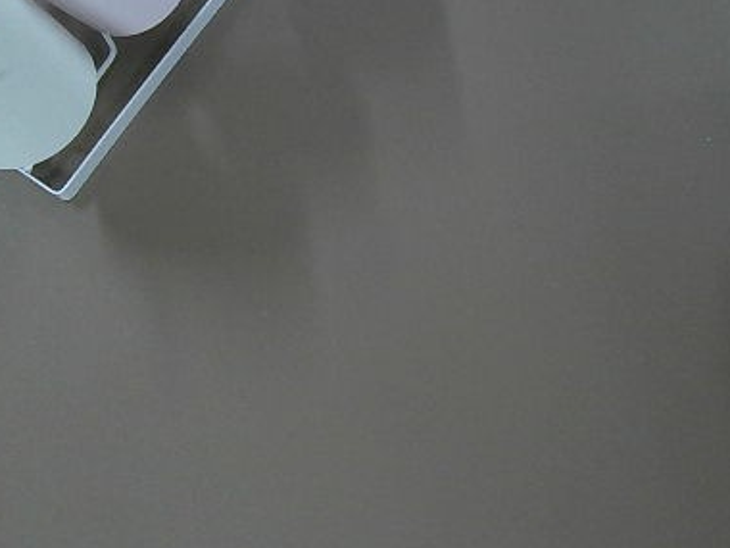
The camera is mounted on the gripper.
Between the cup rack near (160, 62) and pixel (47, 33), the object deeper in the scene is the cup rack near (160, 62).
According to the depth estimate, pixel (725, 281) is 469 mm from the camera.
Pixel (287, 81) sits 500 mm from the camera.
